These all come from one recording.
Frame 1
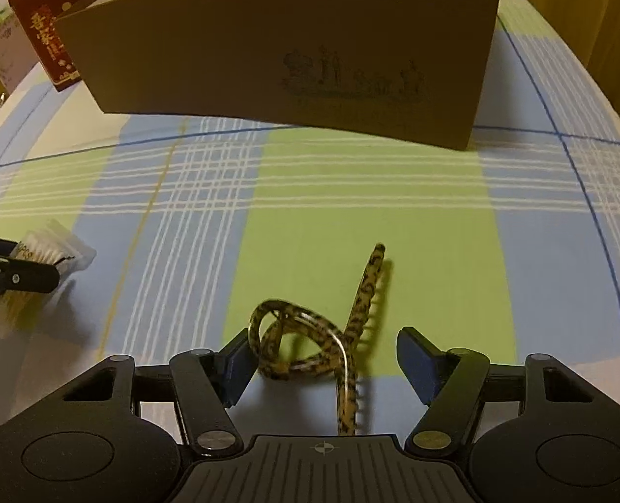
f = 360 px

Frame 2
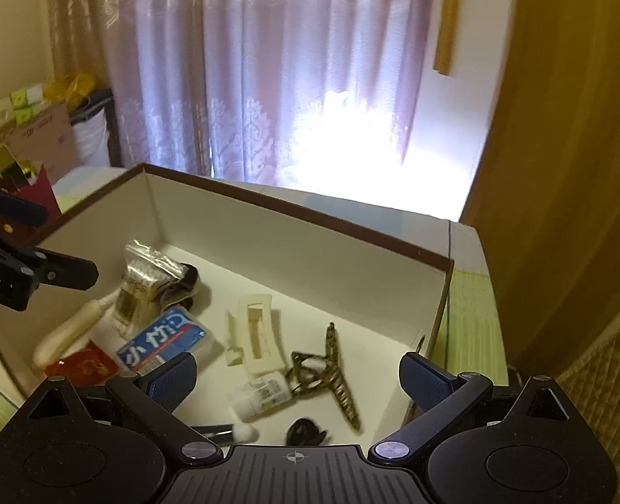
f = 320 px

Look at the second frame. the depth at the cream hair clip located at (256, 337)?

27.9 centimetres.

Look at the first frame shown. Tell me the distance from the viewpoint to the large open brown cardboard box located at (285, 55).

20.2 centimetres.

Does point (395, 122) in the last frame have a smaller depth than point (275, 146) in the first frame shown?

Nope.

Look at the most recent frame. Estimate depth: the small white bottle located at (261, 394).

23.8 centimetres.

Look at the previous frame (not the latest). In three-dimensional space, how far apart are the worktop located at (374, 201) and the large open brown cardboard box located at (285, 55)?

10.7 centimetres.

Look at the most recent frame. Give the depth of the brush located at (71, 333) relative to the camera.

27.4 centimetres.

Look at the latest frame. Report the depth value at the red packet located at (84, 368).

23.3 centimetres.

